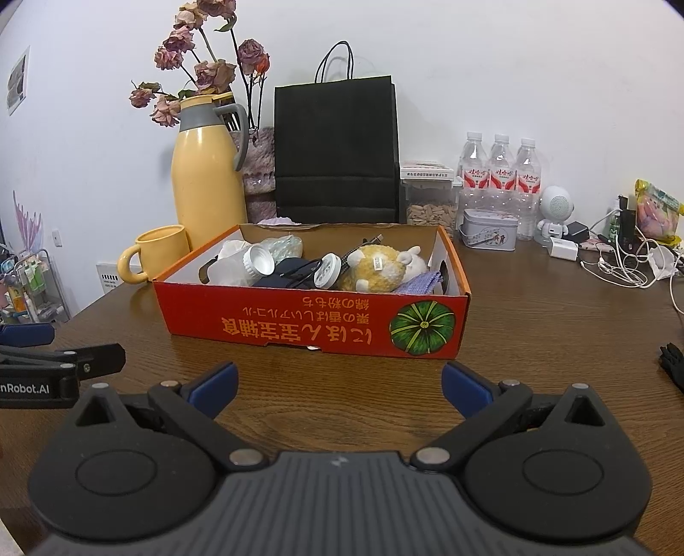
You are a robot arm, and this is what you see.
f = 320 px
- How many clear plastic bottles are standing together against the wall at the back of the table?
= Three bottles
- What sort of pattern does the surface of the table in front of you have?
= The table has a brown wood-grain pattern.
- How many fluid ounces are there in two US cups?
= Two US cups hold 16 US fluid ounces.
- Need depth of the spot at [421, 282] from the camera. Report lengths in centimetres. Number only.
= 31.8
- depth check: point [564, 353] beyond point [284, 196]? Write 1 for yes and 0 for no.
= 0
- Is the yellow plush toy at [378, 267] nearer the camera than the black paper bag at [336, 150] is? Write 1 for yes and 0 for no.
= 1
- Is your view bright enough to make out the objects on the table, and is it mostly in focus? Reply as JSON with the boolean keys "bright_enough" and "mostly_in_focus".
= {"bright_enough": true, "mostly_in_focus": true}
